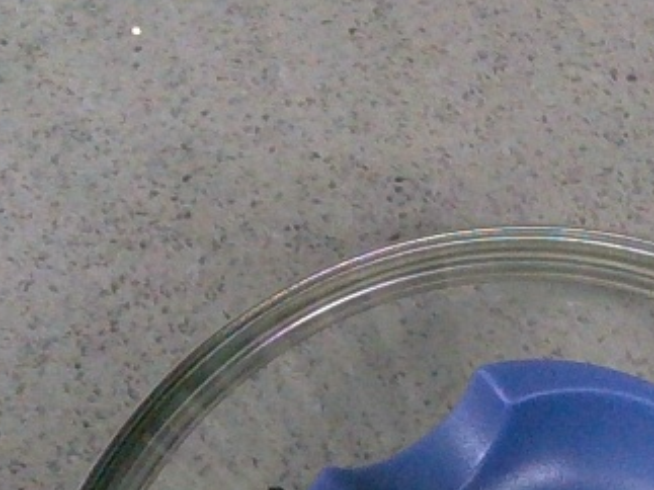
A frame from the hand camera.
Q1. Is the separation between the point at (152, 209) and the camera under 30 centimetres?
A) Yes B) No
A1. A) Yes

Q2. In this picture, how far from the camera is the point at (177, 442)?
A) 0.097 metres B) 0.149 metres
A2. B) 0.149 metres

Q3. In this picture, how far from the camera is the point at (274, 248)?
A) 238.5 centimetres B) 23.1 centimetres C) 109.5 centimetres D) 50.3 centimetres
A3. B) 23.1 centimetres

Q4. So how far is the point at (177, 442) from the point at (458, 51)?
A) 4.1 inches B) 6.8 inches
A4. B) 6.8 inches

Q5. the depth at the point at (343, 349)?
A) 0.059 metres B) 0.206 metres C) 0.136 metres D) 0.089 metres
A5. B) 0.206 metres

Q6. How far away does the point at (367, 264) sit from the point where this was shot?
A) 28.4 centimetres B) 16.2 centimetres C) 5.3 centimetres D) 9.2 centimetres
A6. B) 16.2 centimetres

